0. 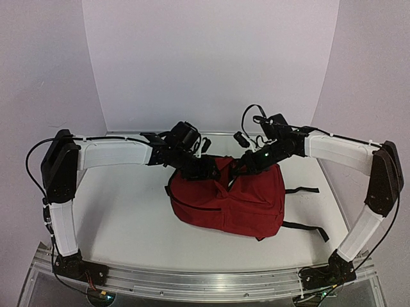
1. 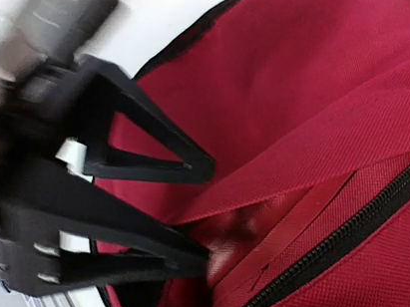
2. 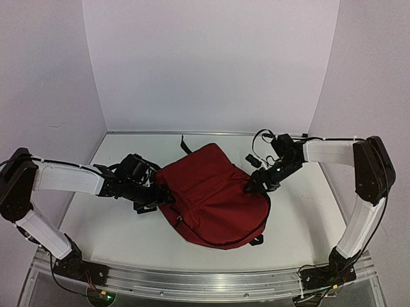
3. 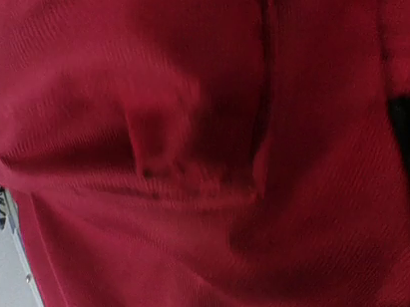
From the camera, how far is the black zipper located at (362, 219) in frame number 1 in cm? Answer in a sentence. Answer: The distance from the camera to the black zipper located at (362, 219) in frame number 1 is 12.8 cm.
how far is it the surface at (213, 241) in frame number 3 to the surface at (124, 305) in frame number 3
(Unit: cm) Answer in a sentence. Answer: The estimated distance from the surface at (124, 305) in frame number 3 to the surface at (213, 241) in frame number 3 is 6.5 cm.
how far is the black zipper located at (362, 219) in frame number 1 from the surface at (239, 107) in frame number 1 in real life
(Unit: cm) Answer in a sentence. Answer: Measured in 3D, the distance from the surface at (239, 107) in frame number 1 to the black zipper located at (362, 219) in frame number 1 is 11.3 cm.
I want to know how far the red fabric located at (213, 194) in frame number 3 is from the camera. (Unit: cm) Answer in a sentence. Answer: Along the camera's viewing axis, the red fabric located at (213, 194) in frame number 3 is 9.1 cm out.
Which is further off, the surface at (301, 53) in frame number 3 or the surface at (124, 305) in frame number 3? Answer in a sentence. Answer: Out of the surface at (301, 53) in frame number 3 and the surface at (124, 305) in frame number 3, the one further from the camera is the surface at (124, 305) in frame number 3.
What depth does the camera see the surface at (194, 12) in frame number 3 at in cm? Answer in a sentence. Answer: The camera is separated from the surface at (194, 12) in frame number 3 by 8.3 cm.
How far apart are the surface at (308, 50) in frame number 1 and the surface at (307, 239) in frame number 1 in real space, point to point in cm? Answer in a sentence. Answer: The segment joining the surface at (308, 50) in frame number 1 and the surface at (307, 239) in frame number 1 has a length of 12.1 cm.
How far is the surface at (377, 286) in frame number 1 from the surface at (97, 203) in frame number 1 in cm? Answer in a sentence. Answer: The 3D distance between the surface at (377, 286) in frame number 1 and the surface at (97, 203) in frame number 1 comes to 11.5 cm.
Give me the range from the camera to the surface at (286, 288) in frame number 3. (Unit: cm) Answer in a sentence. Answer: The distance from the camera to the surface at (286, 288) in frame number 3 is 9.0 cm.
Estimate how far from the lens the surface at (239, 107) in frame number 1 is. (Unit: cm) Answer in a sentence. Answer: Relative to the camera, the surface at (239, 107) in frame number 1 sits at a depth of 21.6 cm.
